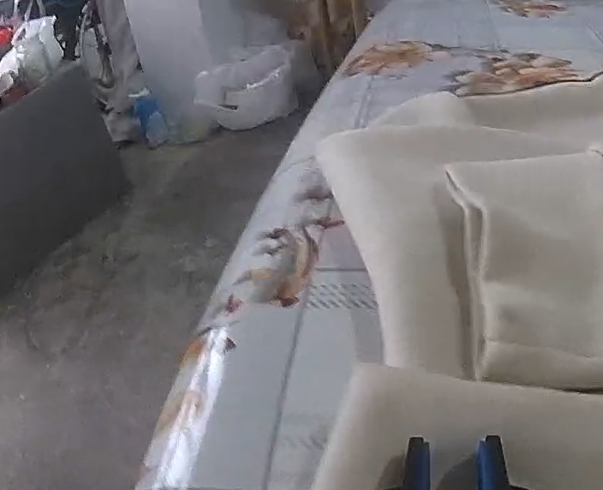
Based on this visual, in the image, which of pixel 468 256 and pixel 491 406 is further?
pixel 468 256

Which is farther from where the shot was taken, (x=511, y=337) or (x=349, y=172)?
(x=349, y=172)

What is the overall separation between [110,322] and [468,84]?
0.883 m

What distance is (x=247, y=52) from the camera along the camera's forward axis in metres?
1.630

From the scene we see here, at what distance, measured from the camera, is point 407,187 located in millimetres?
207

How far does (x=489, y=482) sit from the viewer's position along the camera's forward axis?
88 millimetres

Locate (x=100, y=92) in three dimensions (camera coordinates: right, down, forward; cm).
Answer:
(-77.5, -57.6, 182.0)

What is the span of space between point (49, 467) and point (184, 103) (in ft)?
3.787

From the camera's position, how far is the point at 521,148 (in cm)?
22.0

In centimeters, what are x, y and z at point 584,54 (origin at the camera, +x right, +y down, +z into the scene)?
(22.2, -16.9, 37.4)

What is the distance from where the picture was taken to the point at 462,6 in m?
0.543

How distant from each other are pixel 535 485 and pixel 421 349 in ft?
0.177

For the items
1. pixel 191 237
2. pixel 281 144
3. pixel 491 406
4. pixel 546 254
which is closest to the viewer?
pixel 491 406

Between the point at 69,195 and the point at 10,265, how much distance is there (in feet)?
0.758

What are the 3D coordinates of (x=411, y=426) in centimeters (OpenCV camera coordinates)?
(2.6, 4.3, 11.9)

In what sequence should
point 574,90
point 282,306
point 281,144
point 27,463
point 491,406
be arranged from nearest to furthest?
point 491,406 → point 282,306 → point 574,90 → point 27,463 → point 281,144

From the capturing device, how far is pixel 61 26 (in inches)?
63.22

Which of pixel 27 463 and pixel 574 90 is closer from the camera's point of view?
pixel 574 90

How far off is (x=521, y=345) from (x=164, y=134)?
160.5cm

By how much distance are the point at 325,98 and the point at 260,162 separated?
98.2 cm

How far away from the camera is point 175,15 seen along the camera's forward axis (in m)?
1.514

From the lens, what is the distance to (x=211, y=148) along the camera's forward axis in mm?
1499

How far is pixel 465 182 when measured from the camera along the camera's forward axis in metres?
0.189
